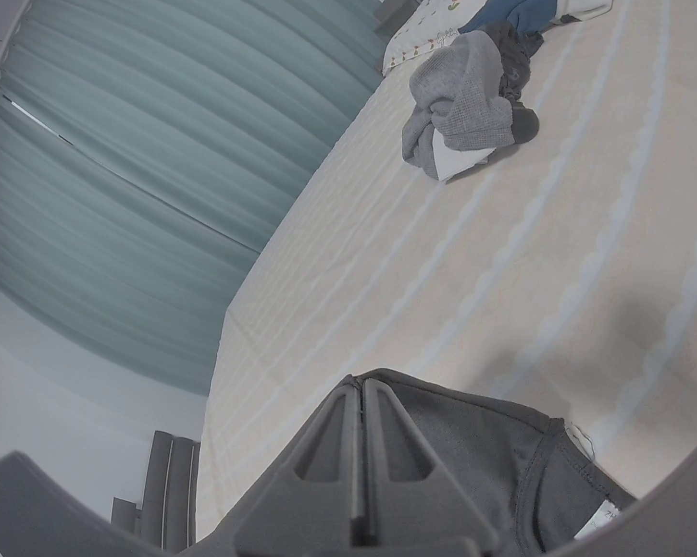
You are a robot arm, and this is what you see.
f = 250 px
- Which one is closer to the lens, the point at (296, 125) or the point at (423, 368), in this image?
- the point at (423, 368)
- does the point at (164, 422) exceed 4 m in distance from the camera
Reply YES or NO.
- NO
- What distance is there between the point at (164, 422) and the point at (290, 36)? A rough figure will do.
- 2.9 m
